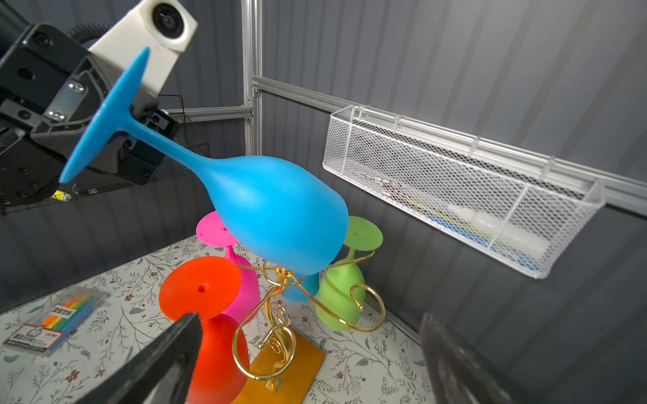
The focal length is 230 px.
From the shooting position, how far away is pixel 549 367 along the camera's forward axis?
16.51 inches

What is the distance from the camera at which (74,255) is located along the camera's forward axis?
61.4 centimetres

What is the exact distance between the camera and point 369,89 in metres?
0.510

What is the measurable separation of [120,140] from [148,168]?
71 millimetres

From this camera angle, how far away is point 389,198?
1.339 feet

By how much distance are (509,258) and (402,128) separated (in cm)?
27.2

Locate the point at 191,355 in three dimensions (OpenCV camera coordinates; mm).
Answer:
(-44, 54, 83)

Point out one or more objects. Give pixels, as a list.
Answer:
- matte sky-blue wine glass (277,212)

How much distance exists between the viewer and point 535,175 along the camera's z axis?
0.338 meters

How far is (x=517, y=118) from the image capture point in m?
0.354

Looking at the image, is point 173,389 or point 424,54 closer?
point 173,389

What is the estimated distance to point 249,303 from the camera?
14.31 inches

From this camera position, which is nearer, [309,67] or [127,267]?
[309,67]

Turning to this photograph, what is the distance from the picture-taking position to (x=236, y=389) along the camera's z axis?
283 millimetres

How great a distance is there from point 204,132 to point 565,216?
0.823 metres

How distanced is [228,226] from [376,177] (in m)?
0.360

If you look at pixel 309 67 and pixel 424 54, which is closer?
pixel 424 54

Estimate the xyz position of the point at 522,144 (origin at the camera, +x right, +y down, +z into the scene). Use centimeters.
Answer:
(33.5, -7.9, 35.9)
